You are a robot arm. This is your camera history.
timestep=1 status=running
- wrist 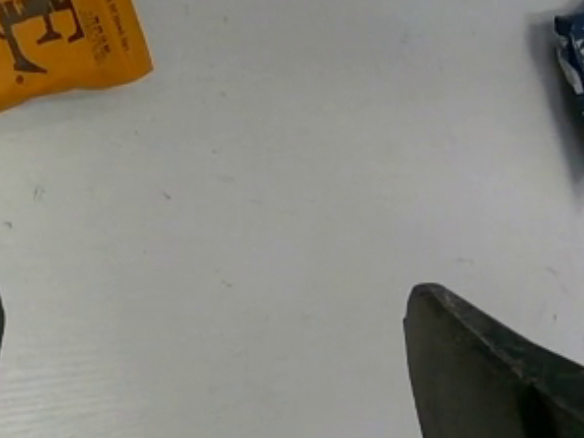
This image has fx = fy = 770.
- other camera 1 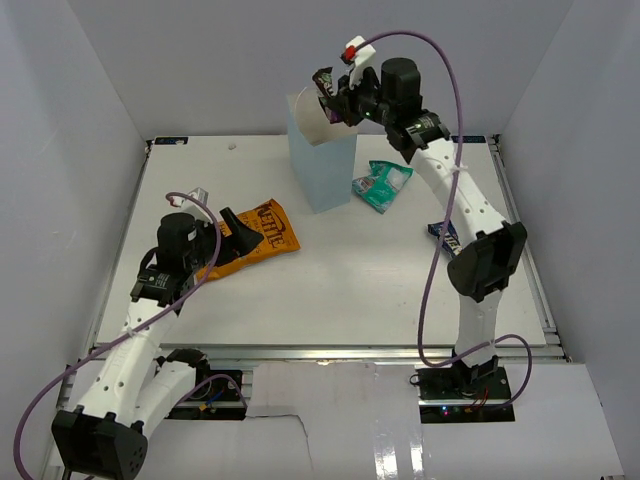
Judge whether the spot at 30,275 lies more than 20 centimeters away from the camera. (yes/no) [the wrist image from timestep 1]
Yes.
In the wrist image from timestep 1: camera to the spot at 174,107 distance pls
37.6 centimeters.
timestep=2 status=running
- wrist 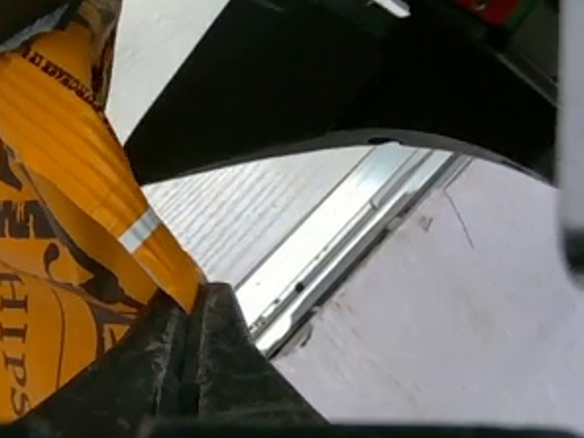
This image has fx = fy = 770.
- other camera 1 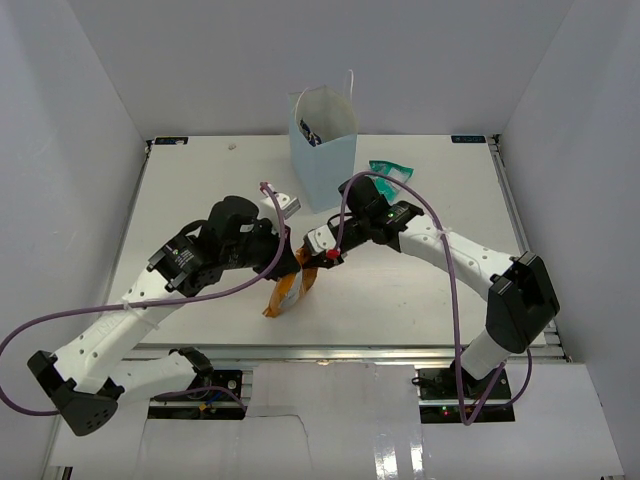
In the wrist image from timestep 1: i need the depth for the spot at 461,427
11.6 centimeters.
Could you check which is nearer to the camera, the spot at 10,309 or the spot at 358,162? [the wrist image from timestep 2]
The spot at 10,309.
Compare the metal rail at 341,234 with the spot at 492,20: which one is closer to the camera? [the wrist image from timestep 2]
The spot at 492,20.
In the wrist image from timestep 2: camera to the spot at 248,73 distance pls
19.6 centimeters.
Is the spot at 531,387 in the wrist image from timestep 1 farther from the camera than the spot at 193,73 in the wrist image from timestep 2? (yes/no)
No.
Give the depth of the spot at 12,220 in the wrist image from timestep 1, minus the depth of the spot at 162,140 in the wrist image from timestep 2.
10.8 centimeters.
